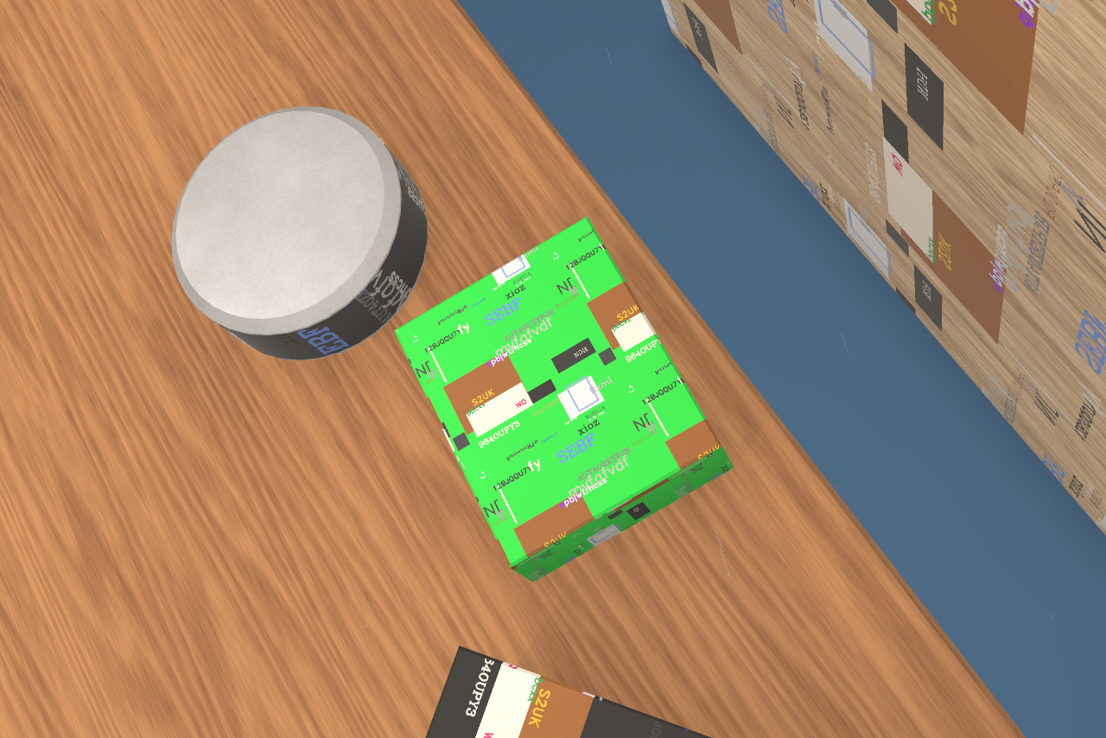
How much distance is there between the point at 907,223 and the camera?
978 millimetres

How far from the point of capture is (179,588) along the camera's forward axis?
1.506 ft

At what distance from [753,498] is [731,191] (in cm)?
83.5

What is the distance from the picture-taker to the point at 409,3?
1.681 ft

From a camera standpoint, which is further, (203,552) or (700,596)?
(203,552)

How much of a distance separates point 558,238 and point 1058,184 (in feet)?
1.172

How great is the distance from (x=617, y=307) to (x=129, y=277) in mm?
200

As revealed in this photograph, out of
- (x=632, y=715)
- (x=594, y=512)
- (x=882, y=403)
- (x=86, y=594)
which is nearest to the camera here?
(x=632, y=715)

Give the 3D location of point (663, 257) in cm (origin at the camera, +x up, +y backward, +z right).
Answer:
(10.1, -121.8, 10.0)

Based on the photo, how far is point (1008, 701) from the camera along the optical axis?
1.025 meters

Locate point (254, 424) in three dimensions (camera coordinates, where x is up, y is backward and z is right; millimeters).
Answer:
(-20, -472, -105)

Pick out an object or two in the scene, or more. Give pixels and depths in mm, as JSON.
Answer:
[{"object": "box", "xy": [560, 402], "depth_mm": 415}]

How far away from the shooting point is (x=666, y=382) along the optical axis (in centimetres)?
40.8

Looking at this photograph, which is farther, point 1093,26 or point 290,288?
point 1093,26

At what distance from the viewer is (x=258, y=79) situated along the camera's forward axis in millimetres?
520

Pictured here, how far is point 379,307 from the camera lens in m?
0.456

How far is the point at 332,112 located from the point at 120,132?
11.4 centimetres

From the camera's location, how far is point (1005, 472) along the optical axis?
107.9 cm
